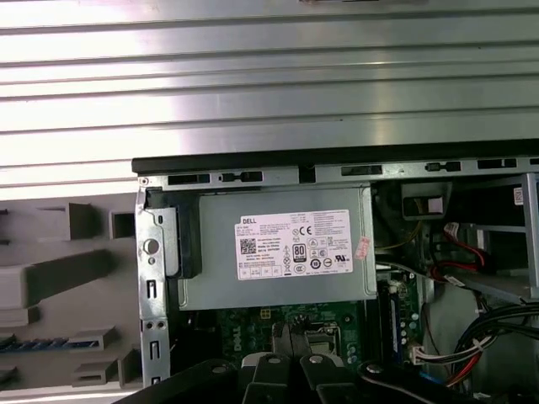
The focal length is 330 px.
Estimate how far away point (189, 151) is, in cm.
38.3
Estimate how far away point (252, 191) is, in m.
0.22
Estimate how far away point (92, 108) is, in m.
0.38
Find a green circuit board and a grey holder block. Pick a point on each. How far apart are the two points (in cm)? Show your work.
Green circuit board: pixel (333, 324), depth ≈ 36.1 cm
Grey holder block: pixel (98, 374), depth ≈ 34.5 cm
Gap in the image plane ≈ 25.4 cm
Depth gap = 36.1 - 34.5 = 1.6 cm
Distance = √(gap in the image plane² + depth gap²) = √(25.4² + 1.6²) = 25.5 cm
